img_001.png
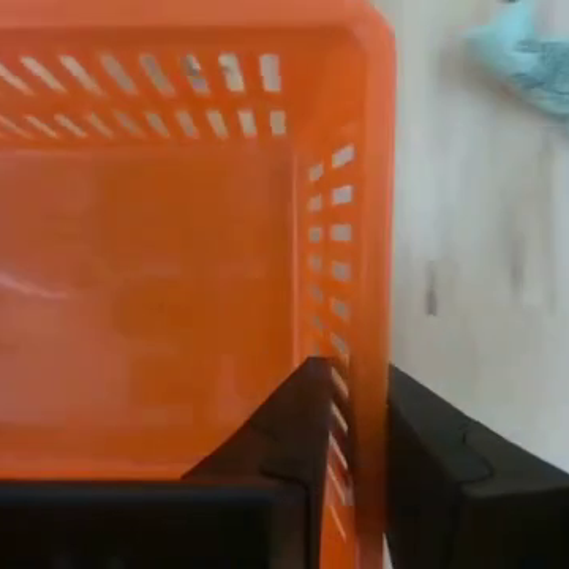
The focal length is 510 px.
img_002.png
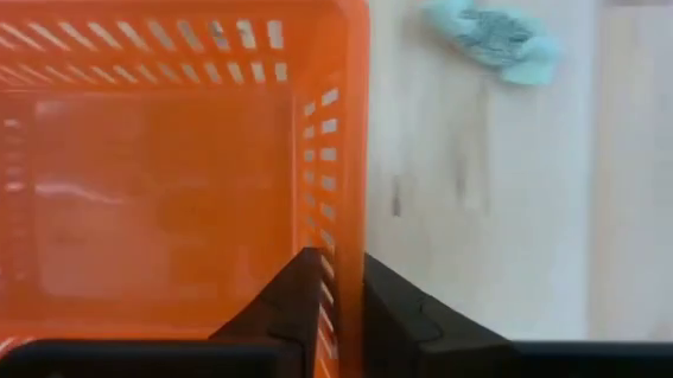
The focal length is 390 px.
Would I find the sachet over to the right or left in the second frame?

Right

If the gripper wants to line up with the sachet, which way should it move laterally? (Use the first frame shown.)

Right

